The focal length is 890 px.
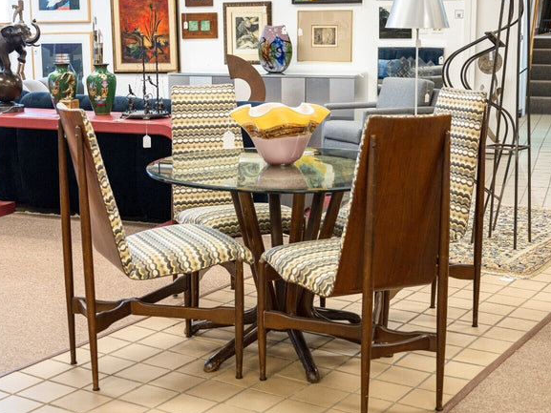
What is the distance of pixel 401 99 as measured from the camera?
297 inches

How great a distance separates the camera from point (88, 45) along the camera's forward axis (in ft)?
33.4

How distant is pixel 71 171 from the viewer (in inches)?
231

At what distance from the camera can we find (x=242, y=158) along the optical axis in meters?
3.96

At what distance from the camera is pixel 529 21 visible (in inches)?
208

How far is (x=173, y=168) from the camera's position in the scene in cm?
373

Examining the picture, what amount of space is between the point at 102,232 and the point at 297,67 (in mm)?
6244

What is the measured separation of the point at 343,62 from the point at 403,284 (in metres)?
6.26

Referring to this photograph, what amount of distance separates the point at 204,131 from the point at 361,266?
5.66ft

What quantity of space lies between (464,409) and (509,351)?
64 cm

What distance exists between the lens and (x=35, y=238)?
5665 mm

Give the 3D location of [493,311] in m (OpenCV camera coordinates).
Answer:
(1.02, 0.49, 4.24)

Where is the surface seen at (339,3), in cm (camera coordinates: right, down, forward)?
(64, -204, 898)

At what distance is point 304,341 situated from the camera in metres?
3.60

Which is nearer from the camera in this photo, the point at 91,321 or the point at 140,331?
the point at 91,321

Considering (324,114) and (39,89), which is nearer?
(324,114)

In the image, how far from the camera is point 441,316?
3091 millimetres

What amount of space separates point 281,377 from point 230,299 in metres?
1.07

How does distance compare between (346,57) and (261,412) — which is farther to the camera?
(346,57)

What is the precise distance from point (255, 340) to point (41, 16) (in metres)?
7.60

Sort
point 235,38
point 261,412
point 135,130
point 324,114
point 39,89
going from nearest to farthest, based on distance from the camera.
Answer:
point 261,412, point 324,114, point 135,130, point 39,89, point 235,38

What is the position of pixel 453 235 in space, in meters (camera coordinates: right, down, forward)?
(0.75, 0.12, 3.80)

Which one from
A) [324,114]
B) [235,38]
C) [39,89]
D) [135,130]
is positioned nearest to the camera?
[324,114]
